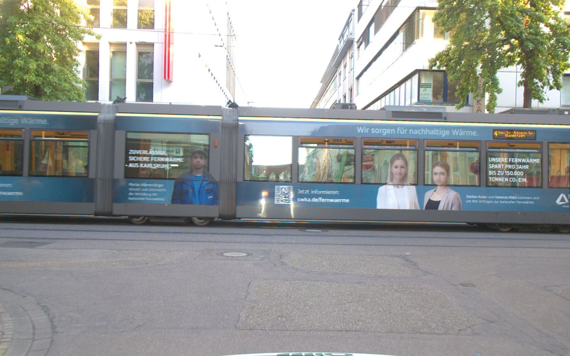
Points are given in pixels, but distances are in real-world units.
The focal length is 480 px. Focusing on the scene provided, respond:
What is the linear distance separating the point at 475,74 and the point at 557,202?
814 centimetres

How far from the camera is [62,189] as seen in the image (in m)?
13.2

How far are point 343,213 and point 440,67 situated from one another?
10.7 m

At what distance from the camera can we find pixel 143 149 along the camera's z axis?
15693 millimetres

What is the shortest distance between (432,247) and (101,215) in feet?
28.9

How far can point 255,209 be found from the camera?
13.4 m

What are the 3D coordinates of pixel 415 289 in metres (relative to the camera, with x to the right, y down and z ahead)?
(1.75, 1.52, 6.68)

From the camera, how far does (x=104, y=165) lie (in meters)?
13.3

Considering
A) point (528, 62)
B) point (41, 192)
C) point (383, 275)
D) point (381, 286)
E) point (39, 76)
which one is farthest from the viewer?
point (528, 62)

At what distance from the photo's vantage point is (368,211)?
532 inches

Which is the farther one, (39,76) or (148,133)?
(39,76)

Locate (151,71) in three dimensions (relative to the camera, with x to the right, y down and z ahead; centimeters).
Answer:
(-708, -507, 2449)

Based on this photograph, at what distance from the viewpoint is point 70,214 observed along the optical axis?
43.4 ft

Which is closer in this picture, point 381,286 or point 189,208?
point 381,286

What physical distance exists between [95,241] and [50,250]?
144 cm

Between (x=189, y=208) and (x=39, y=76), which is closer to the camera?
(x=189, y=208)

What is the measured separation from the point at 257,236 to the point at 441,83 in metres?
19.8

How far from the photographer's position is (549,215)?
13655 mm

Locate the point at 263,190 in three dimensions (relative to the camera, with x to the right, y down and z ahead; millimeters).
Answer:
(-728, 409, 13408)

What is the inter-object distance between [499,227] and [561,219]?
1.65 metres

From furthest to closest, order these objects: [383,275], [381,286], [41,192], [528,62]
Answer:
1. [528,62]
2. [41,192]
3. [383,275]
4. [381,286]

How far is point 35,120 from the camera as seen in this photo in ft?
42.9

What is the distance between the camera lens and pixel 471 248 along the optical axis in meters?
10.7
